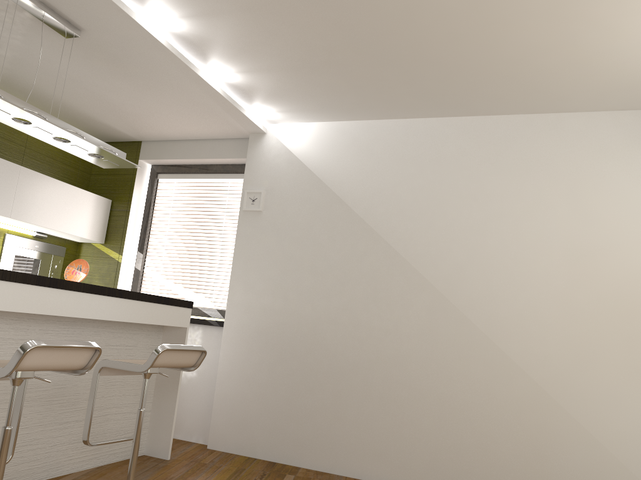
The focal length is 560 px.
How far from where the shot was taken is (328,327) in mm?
4299

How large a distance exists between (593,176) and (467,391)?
173cm

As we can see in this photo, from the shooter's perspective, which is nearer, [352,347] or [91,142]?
[91,142]

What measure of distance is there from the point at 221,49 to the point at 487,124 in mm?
2015

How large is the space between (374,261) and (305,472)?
163 centimetres

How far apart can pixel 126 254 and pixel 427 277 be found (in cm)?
290

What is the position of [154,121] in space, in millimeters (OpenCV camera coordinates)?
(-1452, -1036, 4850)

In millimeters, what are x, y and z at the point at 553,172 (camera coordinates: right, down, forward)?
(1660, -479, 3951)

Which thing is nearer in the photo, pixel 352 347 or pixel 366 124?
pixel 352 347

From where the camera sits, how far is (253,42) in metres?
3.49

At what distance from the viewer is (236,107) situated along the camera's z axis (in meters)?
4.35

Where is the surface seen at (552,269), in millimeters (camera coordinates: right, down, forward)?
(1599, 201, 3827)

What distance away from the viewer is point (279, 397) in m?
4.32

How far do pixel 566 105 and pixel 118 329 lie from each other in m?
3.45

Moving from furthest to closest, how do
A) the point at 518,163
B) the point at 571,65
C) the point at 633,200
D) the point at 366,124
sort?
1. the point at 366,124
2. the point at 518,163
3. the point at 633,200
4. the point at 571,65

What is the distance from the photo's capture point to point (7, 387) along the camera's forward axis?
2.94 metres

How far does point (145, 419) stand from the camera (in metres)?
4.02

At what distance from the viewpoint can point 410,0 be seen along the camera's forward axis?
290 centimetres

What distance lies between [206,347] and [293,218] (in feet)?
4.42

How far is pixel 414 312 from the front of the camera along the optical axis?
4.10m

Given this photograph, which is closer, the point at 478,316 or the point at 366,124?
the point at 478,316

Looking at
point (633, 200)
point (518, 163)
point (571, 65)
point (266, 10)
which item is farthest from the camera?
point (518, 163)

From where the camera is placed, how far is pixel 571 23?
2.94m
